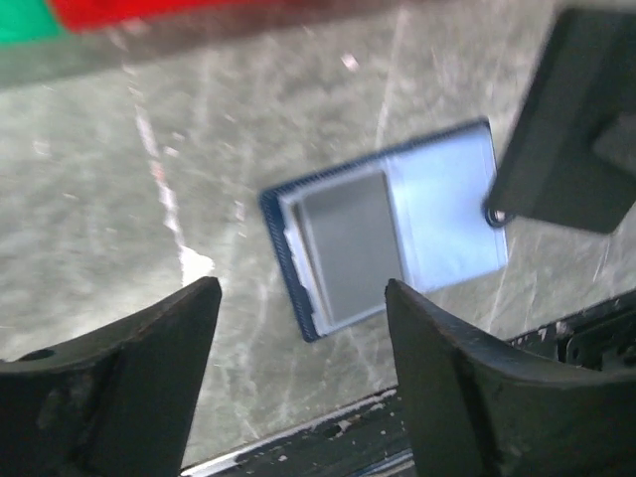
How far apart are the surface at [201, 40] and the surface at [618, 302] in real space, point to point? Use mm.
392 mm
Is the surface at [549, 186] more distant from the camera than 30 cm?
no
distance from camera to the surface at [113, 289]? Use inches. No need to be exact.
8 in
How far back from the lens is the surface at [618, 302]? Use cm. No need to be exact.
34 cm
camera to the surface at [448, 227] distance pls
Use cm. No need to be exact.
26 cm
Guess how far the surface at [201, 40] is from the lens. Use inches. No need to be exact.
8 in
